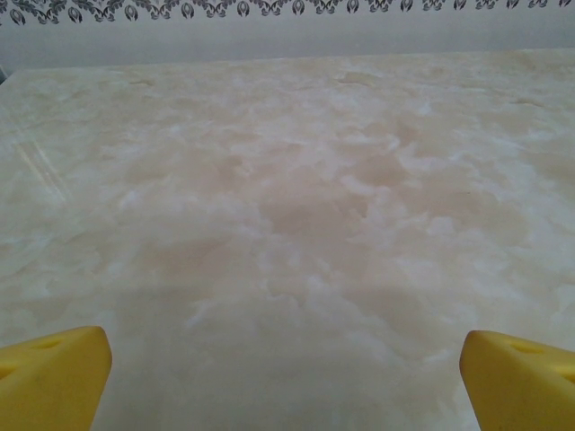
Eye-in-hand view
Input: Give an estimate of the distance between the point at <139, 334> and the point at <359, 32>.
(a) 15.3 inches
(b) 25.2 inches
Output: (a) 15.3 inches
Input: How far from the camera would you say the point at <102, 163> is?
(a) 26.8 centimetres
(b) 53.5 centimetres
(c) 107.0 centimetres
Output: (a) 26.8 centimetres
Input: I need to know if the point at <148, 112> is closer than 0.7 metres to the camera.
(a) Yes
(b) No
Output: (a) Yes
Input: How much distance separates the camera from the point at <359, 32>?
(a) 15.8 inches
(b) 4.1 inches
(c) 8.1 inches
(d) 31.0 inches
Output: (a) 15.8 inches
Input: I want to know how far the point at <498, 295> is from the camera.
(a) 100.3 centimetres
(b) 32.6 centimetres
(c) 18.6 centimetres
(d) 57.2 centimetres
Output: (c) 18.6 centimetres
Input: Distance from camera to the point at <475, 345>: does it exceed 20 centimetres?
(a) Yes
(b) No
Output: (b) No
